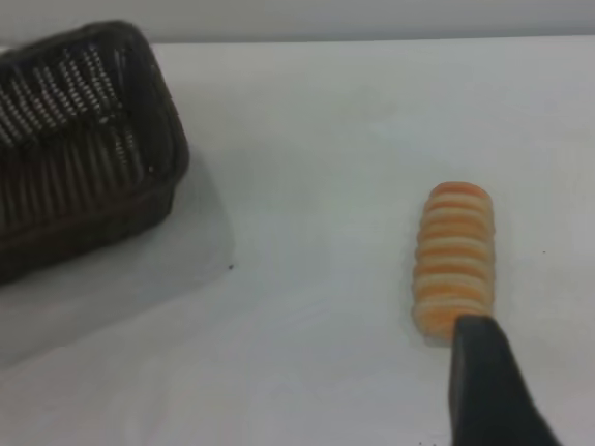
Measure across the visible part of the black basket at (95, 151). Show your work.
True span ≈ 19.9 cm
Edges: (36, 42), (104, 244)
Span in pixels = √((104 - 36)² + (244 - 42)²) = 213 px
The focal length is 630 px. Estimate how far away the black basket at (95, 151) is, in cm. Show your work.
Distance = focal length × true span / span in pixels = 630 × 19.9 / 213 = 58.9 cm
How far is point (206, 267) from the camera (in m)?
0.569
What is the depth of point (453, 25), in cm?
72.2
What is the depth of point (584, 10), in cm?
69.3
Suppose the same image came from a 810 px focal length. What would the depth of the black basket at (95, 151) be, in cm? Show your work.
Distance = focal length × true span / span in pixels = 810 × 19.9 / 213 = 75.7 cm
